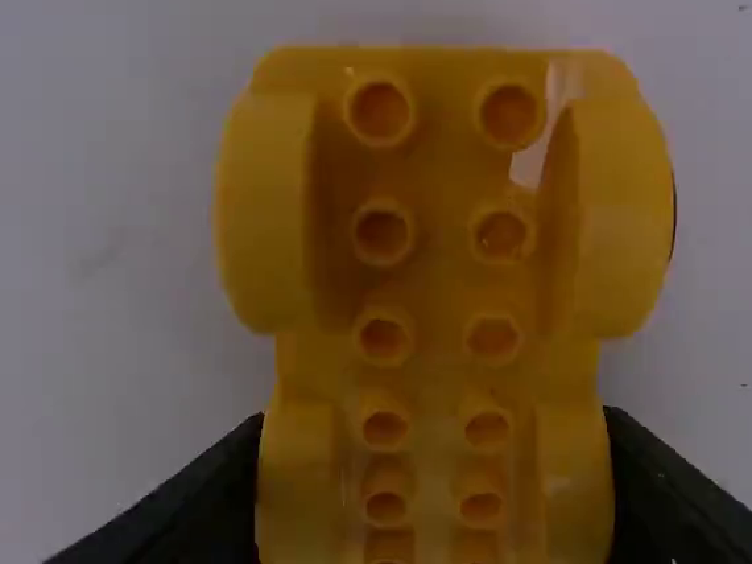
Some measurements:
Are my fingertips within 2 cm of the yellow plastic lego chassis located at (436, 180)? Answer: Nope
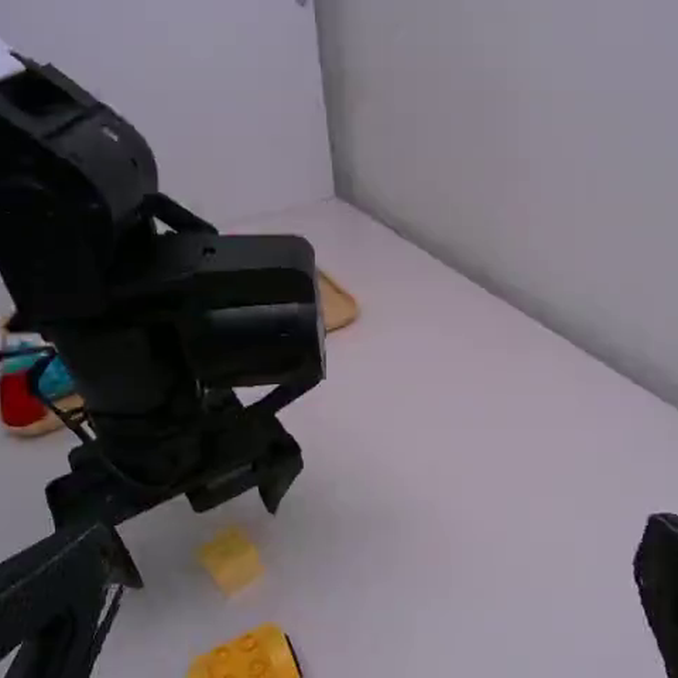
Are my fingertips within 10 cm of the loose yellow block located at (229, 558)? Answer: Nope
